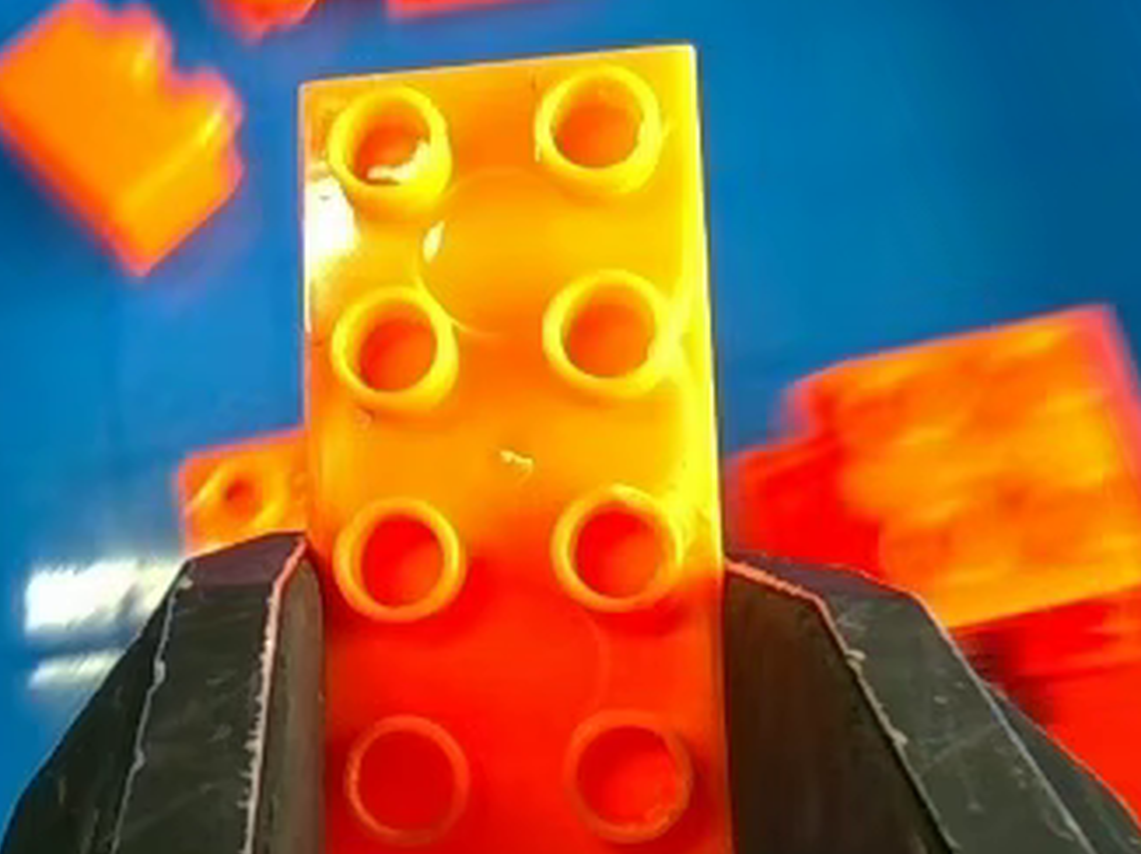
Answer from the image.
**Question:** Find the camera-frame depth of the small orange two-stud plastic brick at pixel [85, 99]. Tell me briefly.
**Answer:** Somewhere near 19.1 cm.

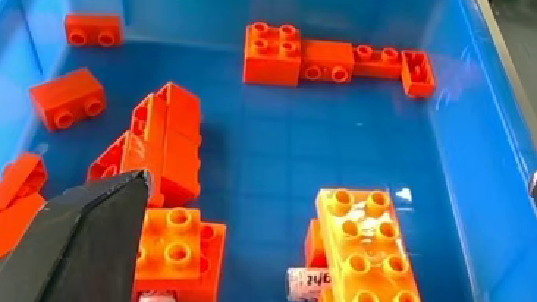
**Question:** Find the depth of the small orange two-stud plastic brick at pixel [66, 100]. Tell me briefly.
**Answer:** Somewhere near 26.5 cm.

